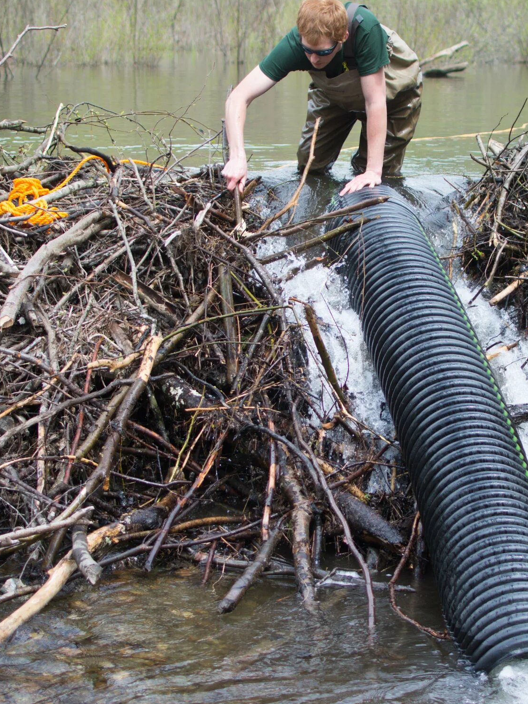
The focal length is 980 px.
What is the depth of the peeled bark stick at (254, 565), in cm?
346.9
